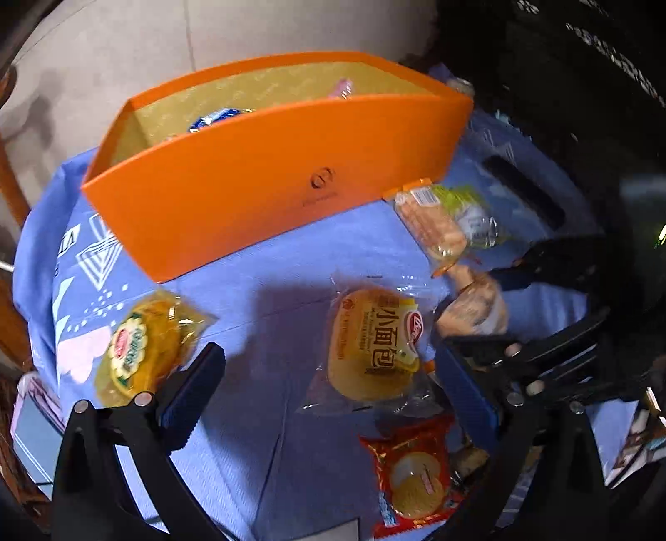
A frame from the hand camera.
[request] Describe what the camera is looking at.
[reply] An open orange box sits on a blue cloth, with several packaged snacks scattered around it. Black gripper parts reach in from the bottom and right, and a pale floor shows at the top.
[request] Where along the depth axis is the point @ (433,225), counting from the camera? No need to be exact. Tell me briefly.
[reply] Close to 21 centimetres.
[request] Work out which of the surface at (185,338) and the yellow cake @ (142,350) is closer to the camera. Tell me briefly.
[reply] Closer: the yellow cake @ (142,350)
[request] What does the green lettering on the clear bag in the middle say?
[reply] The large lettering is dark, not green; it reads 小面包.
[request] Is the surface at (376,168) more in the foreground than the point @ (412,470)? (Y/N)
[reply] N
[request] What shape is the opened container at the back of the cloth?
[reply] Rectangular, like a long box
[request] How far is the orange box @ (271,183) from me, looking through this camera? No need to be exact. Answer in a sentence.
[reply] The camera is 17 centimetres from the orange box @ (271,183).
